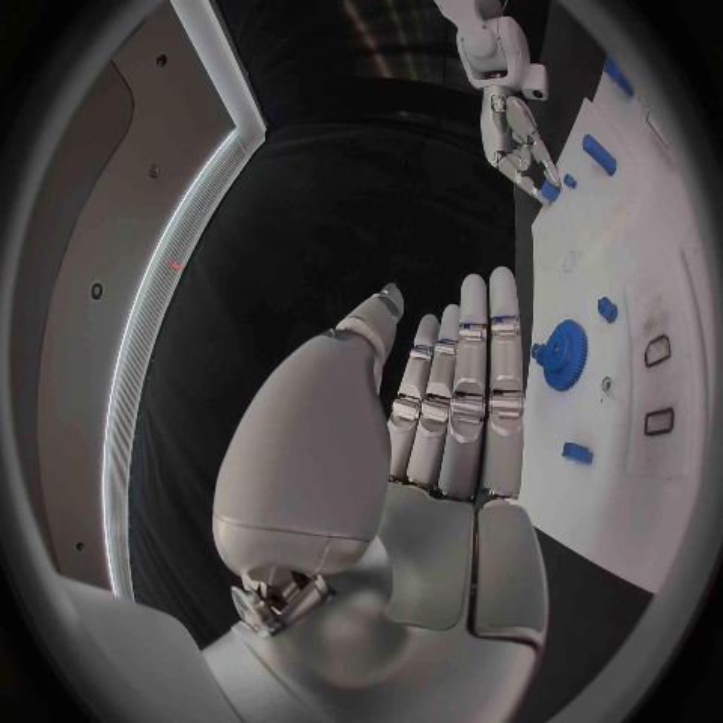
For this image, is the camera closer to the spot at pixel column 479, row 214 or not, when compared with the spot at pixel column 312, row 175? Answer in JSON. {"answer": true}
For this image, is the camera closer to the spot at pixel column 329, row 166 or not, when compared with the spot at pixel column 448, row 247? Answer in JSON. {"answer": false}
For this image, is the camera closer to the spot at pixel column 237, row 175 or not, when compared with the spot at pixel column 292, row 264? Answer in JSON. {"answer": false}
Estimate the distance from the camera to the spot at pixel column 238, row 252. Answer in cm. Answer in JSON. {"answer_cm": 77.8}
